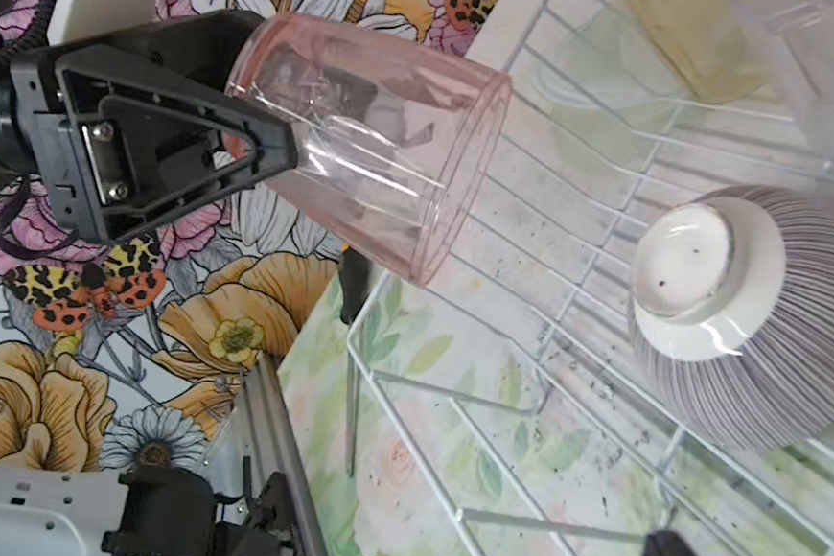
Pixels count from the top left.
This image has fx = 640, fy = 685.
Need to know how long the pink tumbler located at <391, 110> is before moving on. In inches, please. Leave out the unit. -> 3.8
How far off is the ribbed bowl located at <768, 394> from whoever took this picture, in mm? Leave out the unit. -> 243
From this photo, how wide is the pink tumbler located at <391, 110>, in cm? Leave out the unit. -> 6.9
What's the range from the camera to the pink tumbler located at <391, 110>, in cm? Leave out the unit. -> 22.5
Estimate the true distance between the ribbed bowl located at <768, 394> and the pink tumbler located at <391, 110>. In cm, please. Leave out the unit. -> 17.2
